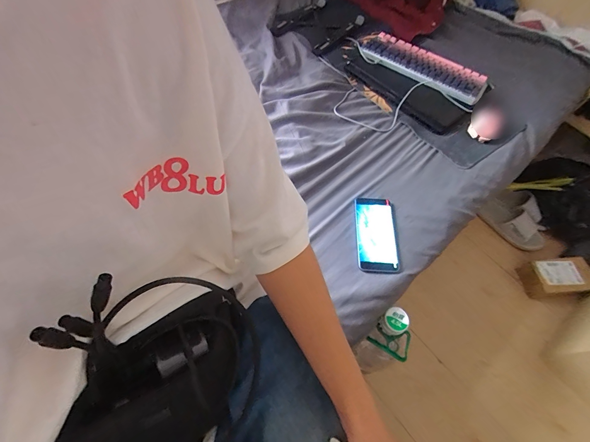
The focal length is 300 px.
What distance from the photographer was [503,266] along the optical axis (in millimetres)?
999

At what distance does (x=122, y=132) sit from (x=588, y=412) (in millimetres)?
1181

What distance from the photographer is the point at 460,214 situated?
65.4 cm

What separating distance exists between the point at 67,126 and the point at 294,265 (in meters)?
0.246

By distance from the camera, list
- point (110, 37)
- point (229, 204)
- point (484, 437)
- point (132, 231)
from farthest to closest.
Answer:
point (484, 437) → point (229, 204) → point (132, 231) → point (110, 37)

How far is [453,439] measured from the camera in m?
0.748

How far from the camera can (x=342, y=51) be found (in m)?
0.909

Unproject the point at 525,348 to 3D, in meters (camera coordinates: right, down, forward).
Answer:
(0.672, 0.372, 0.859)

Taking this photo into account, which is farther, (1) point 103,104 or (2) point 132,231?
(2) point 132,231

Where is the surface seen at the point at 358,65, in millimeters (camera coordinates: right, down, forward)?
(189, -464, 882)

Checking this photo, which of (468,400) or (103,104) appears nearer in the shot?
(103,104)

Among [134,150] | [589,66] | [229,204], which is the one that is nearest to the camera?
[134,150]

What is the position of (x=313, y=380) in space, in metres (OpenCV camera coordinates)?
(0.022, 0.190, 0.350)

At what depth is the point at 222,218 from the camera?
292 millimetres

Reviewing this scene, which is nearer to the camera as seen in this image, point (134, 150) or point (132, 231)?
point (134, 150)

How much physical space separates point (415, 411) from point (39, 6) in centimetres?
99.2

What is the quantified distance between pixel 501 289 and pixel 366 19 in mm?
1007

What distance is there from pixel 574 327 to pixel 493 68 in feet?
2.705

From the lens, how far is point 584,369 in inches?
30.51

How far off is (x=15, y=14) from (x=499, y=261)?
1222mm

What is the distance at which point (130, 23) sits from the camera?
0.159 meters

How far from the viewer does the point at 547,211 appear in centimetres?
101.6

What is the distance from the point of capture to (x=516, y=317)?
0.917 m
